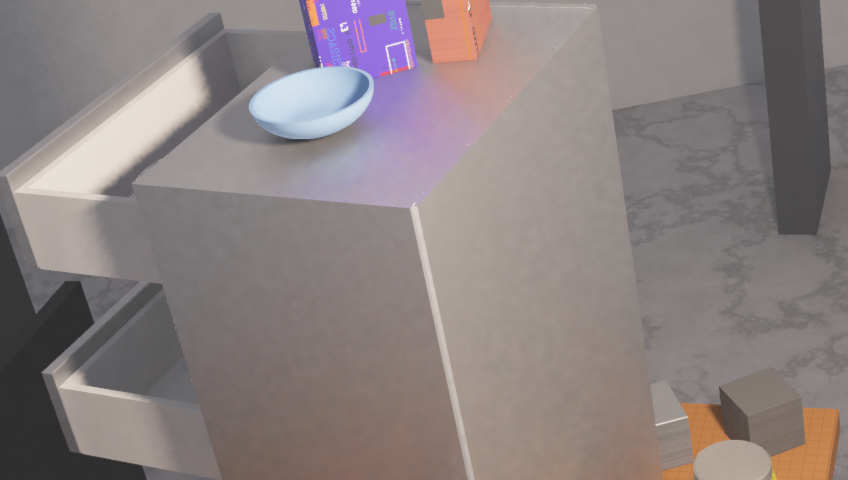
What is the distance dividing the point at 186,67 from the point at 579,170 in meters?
0.380

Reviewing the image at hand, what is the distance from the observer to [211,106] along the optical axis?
1521mm

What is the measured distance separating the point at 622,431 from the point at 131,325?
45.6 centimetres

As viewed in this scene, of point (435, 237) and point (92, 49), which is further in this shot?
point (92, 49)

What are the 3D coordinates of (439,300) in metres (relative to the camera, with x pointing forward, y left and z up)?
(1.152, -0.011, -0.043)

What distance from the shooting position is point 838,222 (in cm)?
336.7

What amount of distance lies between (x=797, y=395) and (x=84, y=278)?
8.038ft

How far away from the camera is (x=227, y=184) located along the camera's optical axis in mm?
1193

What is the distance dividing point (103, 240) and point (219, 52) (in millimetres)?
297

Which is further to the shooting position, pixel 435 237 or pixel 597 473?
pixel 597 473

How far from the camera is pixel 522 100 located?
48.94 inches

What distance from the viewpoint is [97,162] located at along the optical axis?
138.5 cm

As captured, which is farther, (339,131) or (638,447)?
(638,447)

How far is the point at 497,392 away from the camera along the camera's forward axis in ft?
4.097

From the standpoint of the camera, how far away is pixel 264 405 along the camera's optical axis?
1.286 metres

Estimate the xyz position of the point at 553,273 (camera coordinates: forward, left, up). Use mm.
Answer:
(1322, -104, -27)

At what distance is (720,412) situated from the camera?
65.98 inches

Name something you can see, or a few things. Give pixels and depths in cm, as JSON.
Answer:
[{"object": "bowl", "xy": [313, 102], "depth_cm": 127.7}, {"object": "cube", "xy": [763, 412], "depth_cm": 157.2}]
